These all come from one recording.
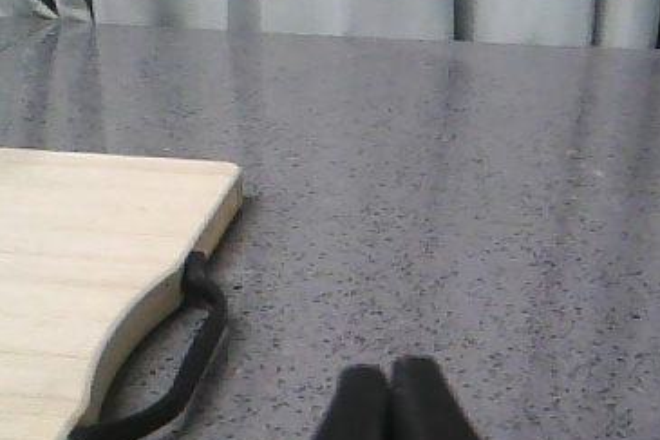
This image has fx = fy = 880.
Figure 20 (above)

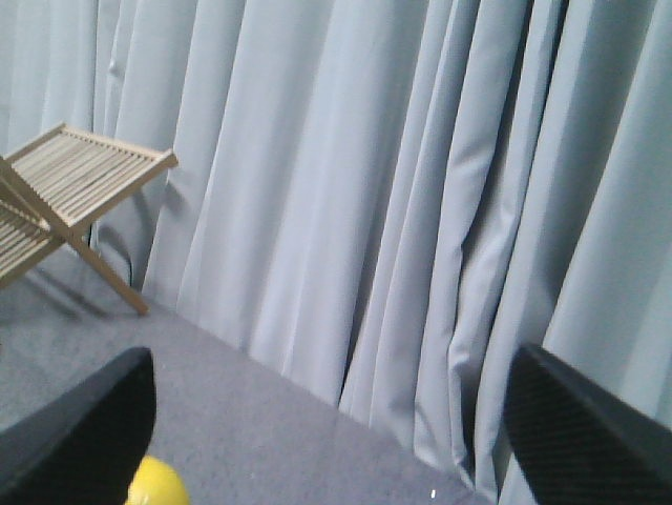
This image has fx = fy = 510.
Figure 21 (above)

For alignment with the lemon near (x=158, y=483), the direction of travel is left.
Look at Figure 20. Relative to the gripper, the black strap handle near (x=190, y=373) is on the left.
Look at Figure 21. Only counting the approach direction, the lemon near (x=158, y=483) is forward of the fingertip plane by 0.169 m.
